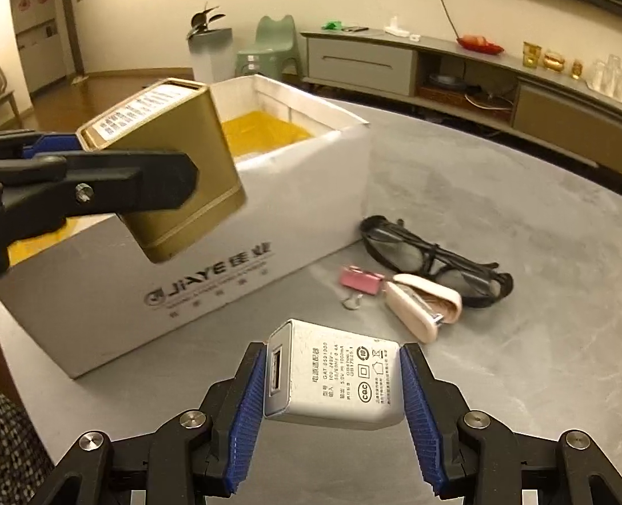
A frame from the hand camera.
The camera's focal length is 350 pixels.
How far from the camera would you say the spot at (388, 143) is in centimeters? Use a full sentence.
The spot at (388, 143) appears at a camera distance of 50.5cm.
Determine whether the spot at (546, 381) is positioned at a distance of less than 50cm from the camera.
Yep.
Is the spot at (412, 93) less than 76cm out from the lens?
Nope.
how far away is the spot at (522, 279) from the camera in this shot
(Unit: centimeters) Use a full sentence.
The estimated depth of the spot at (522, 279) from the camera is 29.2cm.
